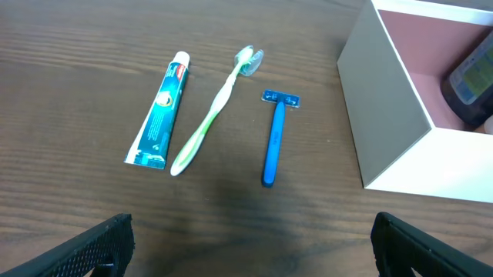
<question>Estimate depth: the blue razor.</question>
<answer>27.9 centimeters or so.</answer>
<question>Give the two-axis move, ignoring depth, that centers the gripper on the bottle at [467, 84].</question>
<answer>You'd go 25.4 centimeters right and 0.3 centimeters up.</answer>
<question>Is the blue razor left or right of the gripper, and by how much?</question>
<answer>Roughly 4.2 centimeters right for the blue razor.</answer>
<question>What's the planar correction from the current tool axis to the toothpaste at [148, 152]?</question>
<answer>Shift 8.7 centimeters left and 3.5 centimeters down.</answer>
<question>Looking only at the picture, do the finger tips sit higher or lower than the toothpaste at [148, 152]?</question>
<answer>In the picture, the finger tips appear lower than the toothpaste at [148, 152].</answer>
